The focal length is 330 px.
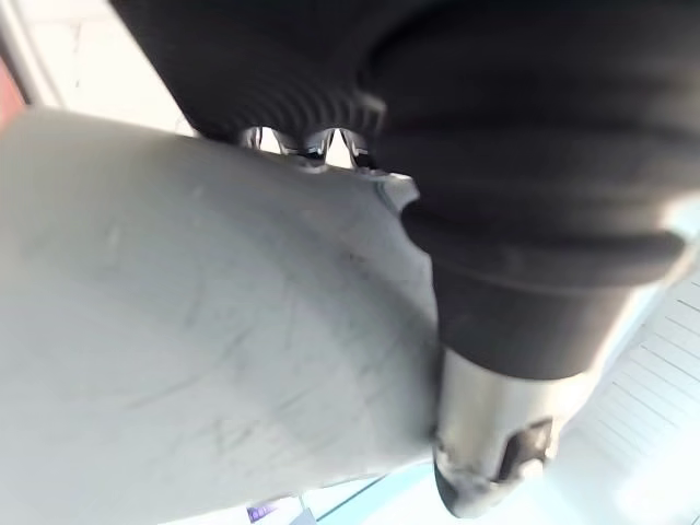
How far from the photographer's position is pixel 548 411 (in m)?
0.068

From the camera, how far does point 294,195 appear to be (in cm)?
7.7

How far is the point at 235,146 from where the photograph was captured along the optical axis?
0.273 ft

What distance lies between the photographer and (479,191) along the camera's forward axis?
52 millimetres

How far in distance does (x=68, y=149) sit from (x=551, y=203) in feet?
0.288

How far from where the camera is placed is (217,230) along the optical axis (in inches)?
2.70

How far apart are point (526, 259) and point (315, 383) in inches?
1.89

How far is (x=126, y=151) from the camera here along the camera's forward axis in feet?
0.220

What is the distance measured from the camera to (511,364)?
0.063 metres

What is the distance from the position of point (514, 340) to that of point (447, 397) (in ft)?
0.078

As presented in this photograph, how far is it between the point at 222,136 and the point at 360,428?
0.077 metres

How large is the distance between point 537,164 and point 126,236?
7.2cm

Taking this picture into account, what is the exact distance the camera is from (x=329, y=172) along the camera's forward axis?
8.3 centimetres

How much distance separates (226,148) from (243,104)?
11 mm

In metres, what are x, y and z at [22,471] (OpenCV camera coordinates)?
(-0.058, 0.034, 0.055)

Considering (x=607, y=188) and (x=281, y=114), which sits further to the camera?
(x=281, y=114)

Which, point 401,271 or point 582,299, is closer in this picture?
point 582,299

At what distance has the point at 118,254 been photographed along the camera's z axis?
0.062m

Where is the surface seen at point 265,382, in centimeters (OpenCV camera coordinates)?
(-1.9, 2.3, 6.8)

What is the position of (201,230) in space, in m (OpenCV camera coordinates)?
(-0.032, -0.008, 0.068)
